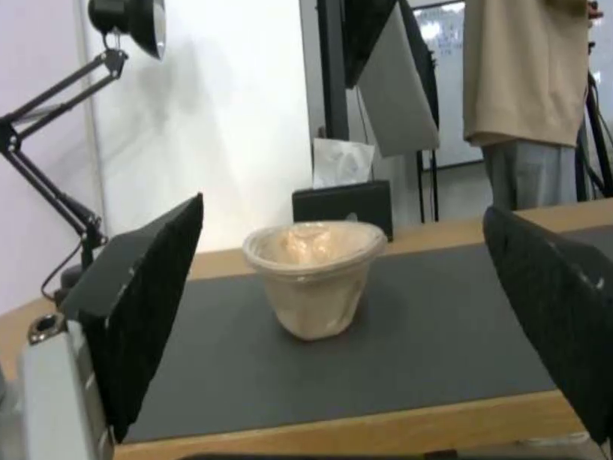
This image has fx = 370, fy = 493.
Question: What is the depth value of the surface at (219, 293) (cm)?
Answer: 55 cm

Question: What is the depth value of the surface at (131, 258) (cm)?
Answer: 9 cm

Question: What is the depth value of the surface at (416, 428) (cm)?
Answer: 25 cm

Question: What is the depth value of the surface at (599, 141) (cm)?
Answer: 141 cm

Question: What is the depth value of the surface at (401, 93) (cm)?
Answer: 193 cm

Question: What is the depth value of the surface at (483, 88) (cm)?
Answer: 124 cm

